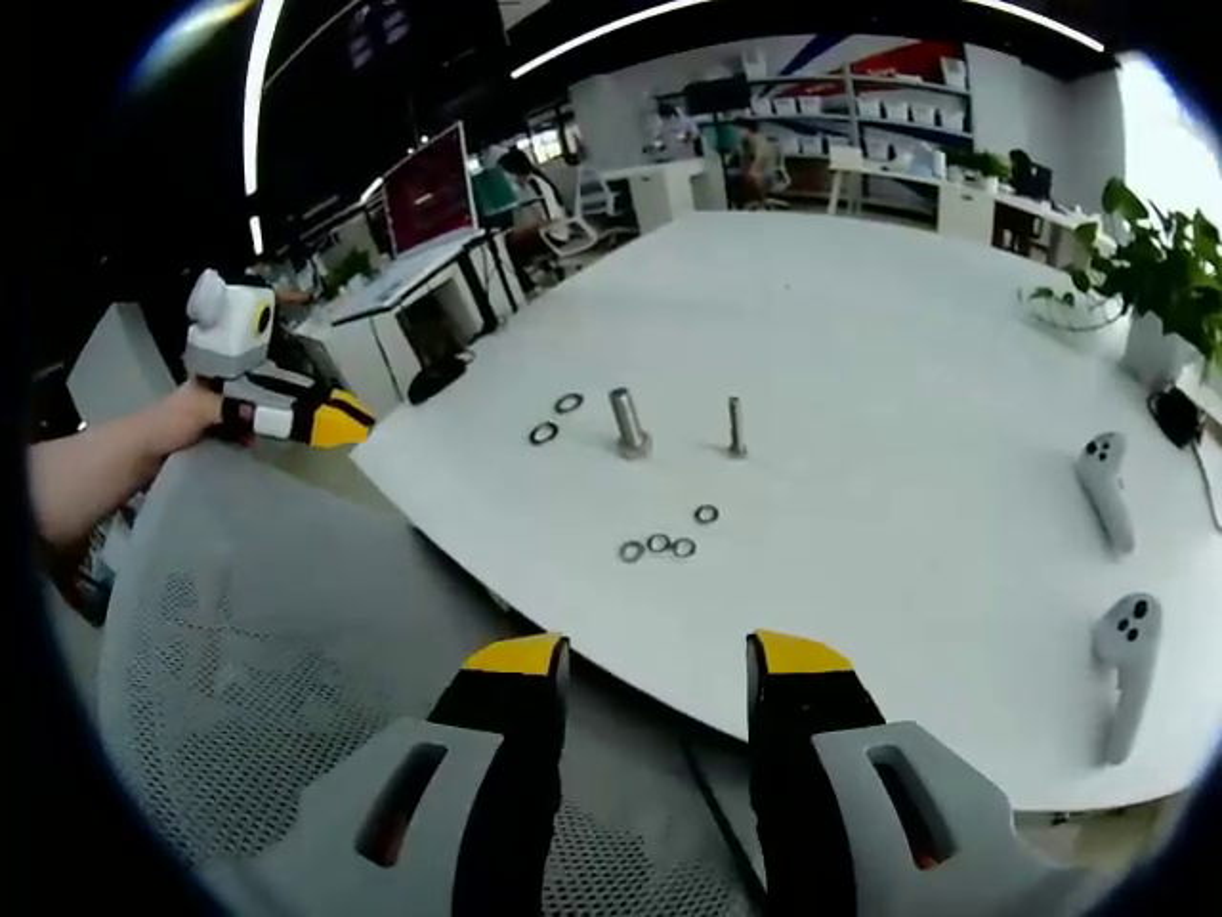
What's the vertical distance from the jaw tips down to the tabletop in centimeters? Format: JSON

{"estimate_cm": 12.8}

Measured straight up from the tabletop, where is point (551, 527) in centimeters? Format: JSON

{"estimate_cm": 0.0}

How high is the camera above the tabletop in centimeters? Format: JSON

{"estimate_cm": 25.6}

